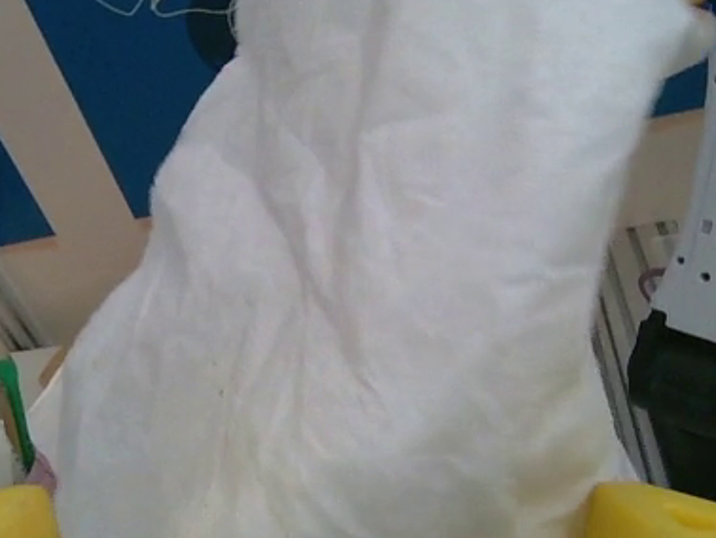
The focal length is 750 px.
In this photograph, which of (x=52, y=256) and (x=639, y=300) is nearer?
(x=639, y=300)

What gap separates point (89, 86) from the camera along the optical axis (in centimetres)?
76.5

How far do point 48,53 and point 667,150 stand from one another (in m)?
0.638

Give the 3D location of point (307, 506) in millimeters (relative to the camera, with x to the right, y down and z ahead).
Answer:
(-6, 27, 84)

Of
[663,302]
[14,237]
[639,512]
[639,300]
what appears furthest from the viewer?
[14,237]

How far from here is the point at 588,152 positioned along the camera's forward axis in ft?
0.286

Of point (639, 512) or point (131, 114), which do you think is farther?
point (131, 114)

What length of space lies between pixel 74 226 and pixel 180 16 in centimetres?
30.6

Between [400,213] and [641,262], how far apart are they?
73.1cm

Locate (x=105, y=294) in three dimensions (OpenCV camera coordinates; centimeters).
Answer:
(-32.4, 3.3, 93.5)

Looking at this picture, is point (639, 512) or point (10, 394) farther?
point (10, 394)

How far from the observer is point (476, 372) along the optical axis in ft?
0.283

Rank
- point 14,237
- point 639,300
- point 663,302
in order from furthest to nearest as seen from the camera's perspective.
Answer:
point 14,237 → point 639,300 → point 663,302

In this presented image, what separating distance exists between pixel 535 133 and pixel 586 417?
1.37 inches

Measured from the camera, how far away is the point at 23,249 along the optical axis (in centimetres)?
90.4

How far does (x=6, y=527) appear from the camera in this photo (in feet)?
0.261

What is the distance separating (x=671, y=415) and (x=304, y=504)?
454mm

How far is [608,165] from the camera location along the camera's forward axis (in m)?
0.088

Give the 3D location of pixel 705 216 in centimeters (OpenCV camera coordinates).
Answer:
(20.7, -3.1, 45.6)

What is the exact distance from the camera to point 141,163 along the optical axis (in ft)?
2.675

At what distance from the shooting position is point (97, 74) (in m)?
0.757

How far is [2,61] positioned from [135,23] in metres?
0.160

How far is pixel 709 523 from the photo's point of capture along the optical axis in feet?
0.267
